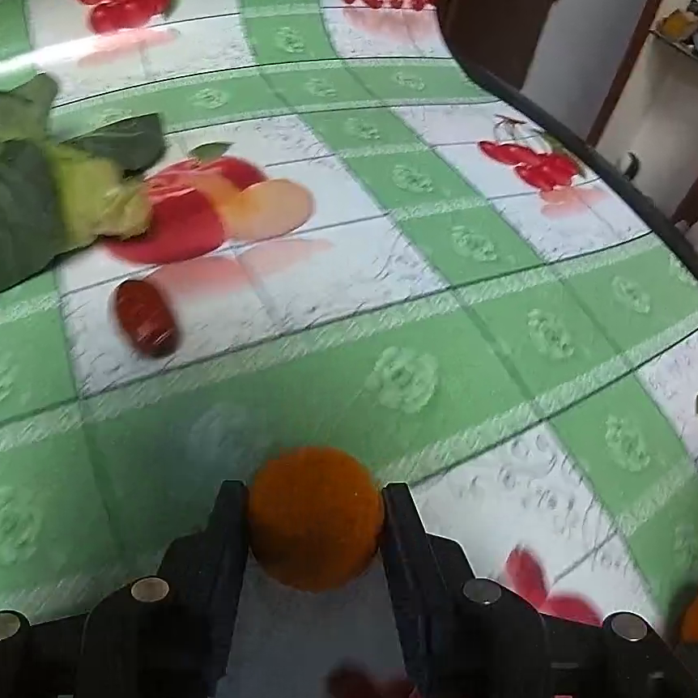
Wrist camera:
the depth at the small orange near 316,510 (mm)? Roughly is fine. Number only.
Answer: 102
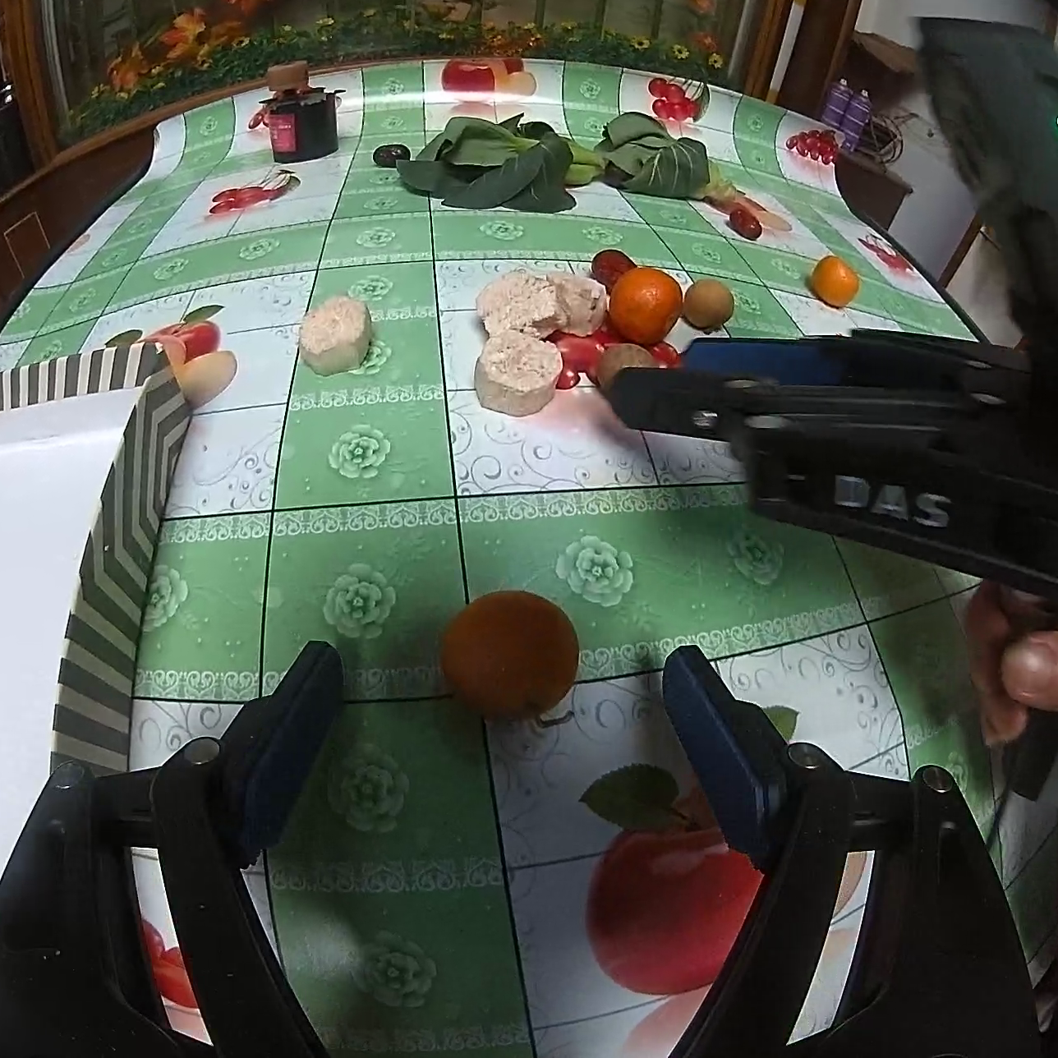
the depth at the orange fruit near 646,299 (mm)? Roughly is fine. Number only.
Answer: 180
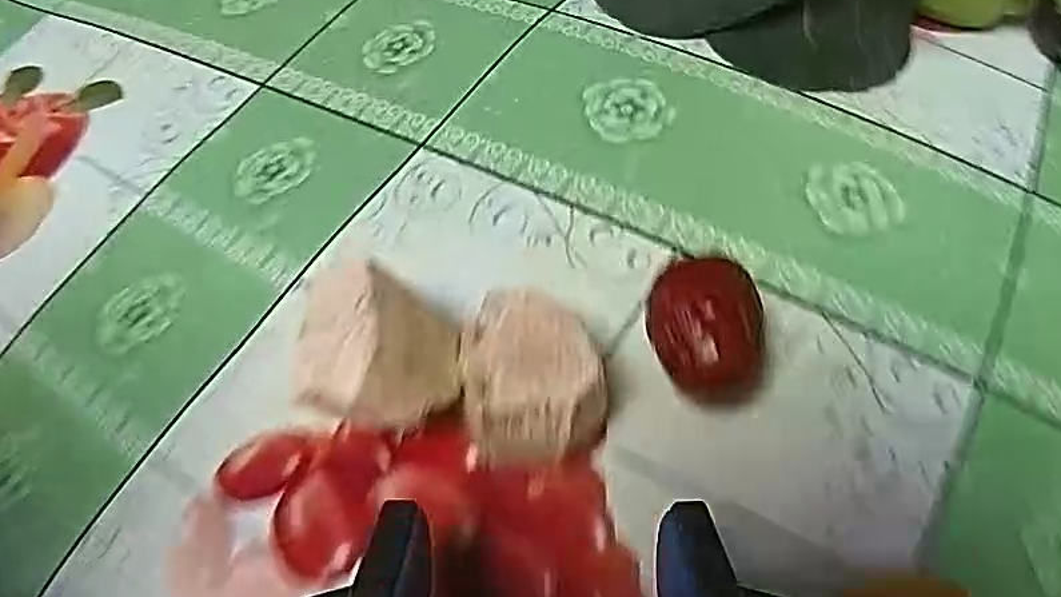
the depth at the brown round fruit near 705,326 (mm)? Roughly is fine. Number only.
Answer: 140
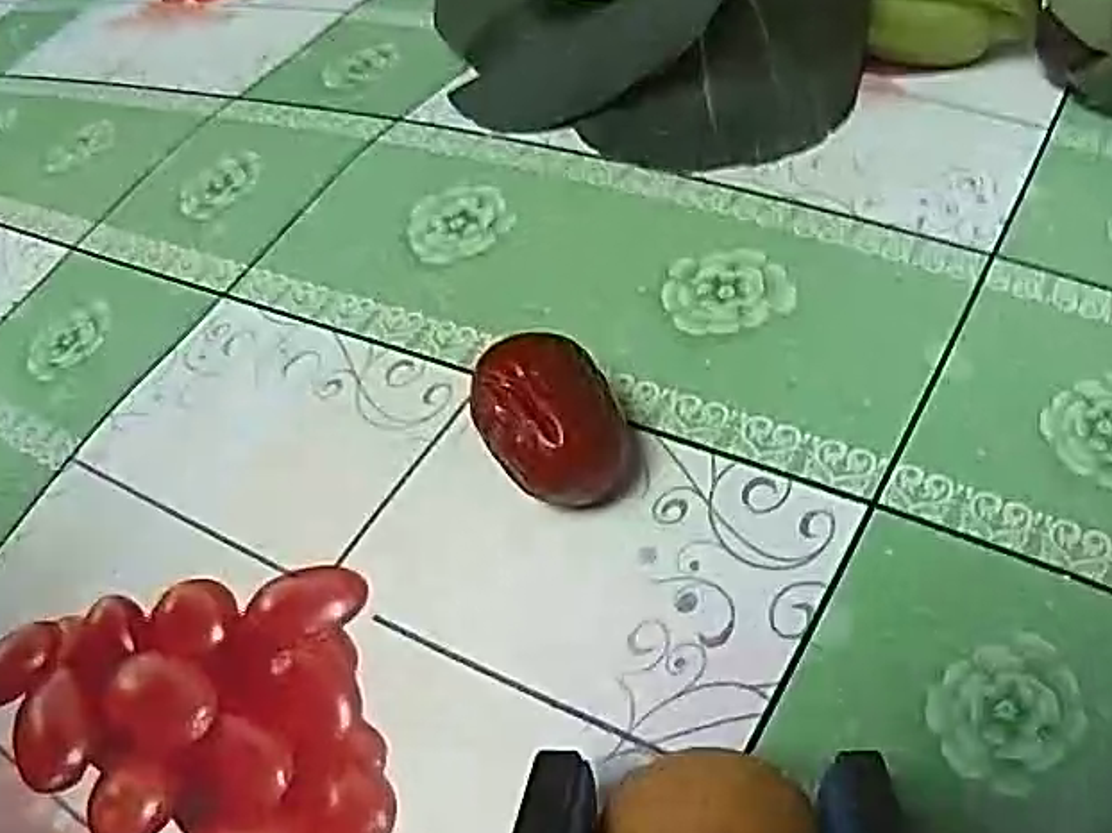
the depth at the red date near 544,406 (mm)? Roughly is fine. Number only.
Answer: 155
